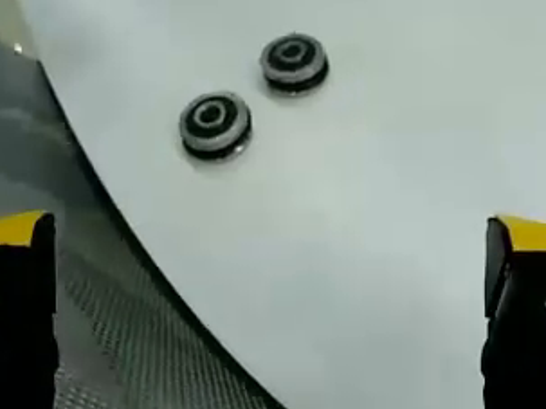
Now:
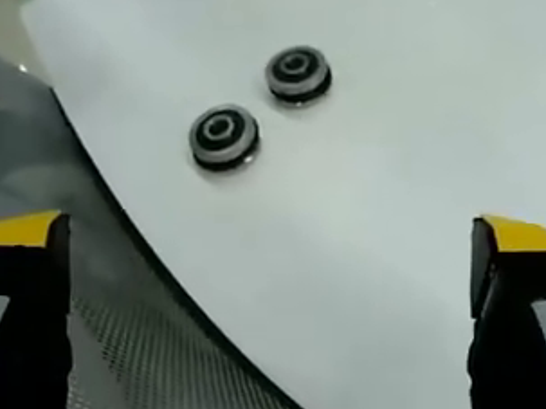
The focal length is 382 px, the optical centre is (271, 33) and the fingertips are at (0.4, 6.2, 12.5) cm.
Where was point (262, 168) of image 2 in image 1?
[253, 157]
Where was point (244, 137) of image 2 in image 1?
[236, 126]
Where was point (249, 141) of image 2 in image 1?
[241, 129]
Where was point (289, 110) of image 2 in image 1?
[283, 99]
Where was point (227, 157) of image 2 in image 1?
[218, 146]
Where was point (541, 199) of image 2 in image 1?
[539, 198]
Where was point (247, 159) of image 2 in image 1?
[238, 148]
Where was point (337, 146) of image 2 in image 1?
[333, 139]
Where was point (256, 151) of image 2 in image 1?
[248, 139]
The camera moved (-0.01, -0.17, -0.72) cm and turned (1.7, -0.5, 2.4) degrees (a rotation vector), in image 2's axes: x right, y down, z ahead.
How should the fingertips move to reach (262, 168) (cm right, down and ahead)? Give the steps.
In image 1: (253, 157)
Lens distortion: small
Without the rotation = (253, 157) rotated by (-1.7, 0.5, -2.4) degrees = (262, 170)
Parallax in y = 170 − 168 = 2 px, too small to triangulate
Estimated depth ≈ 21.5 cm
Right of the camera ≈ -0.5 cm
Down from the camera ≈ 8.0 cm
Offset = (right, down, depth) − fingertips = (-0.5, 8.0, 21.5) − (0.4, 6.2, 12.5) = (-0.9, 1.8, 9.0) cm
Between the fingers? no
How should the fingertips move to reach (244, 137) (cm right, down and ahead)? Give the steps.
In image 1: (236, 126)
Lens distortion: small
Without the rotation = (236, 126) rotated by (-1.7, 0.5, -2.4) degrees = (243, 139)
Parallax in y = 139 − 137 = 2 px, too small to triangulate
Estimated depth ≈ 21.2 cm
Right of the camera ≈ -1.6 cm
Down from the camera ≈ 6.0 cm
Offset = (right, down, depth) − fingertips = (-1.6, 6.0, 21.2) − (0.4, 6.2, 12.5) = (-2.0, -0.2, 8.7) cm
Between the fingers? no
